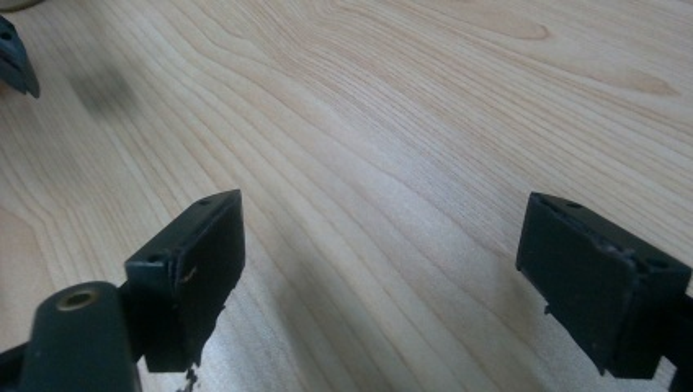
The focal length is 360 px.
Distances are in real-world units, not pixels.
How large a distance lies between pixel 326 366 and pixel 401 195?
0.06 metres

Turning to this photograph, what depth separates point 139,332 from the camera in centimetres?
6.3

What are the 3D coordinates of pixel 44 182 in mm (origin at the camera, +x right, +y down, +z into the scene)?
(-127, -6, 149)

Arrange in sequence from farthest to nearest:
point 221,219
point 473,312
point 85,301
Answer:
point 473,312 > point 221,219 > point 85,301

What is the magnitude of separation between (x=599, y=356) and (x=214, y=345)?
9.8cm

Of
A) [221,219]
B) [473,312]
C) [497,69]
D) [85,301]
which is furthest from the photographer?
[497,69]

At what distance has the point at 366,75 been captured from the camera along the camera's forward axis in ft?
0.51

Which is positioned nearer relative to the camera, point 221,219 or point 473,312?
point 221,219

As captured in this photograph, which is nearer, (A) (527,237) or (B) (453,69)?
(A) (527,237)

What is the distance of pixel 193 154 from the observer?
14.6 cm

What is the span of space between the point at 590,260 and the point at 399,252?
5.6cm

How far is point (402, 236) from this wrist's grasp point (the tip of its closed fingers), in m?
0.01

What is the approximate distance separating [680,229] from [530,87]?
69 mm

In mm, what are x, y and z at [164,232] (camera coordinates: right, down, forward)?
(-36, 7, 69)

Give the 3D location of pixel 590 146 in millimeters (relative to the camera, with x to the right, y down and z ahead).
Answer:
(86, -17, 124)

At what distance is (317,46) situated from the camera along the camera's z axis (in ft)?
0.56

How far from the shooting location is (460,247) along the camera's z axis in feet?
0.37

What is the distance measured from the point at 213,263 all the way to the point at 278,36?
0.454ft

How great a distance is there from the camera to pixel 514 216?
11.5cm

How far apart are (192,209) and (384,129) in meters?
0.08

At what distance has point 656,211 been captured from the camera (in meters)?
0.11

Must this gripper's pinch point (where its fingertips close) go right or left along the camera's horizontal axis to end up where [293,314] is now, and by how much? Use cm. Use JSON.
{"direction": "left", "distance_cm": 2.5}

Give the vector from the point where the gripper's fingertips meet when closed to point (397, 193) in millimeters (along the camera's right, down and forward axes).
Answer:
(9, -7, 13)

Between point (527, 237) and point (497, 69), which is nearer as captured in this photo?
point (527, 237)

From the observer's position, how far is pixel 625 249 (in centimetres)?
6.2

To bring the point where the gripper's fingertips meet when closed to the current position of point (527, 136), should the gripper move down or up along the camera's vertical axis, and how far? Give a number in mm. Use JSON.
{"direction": "up", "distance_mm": 28}

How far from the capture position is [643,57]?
0.460ft
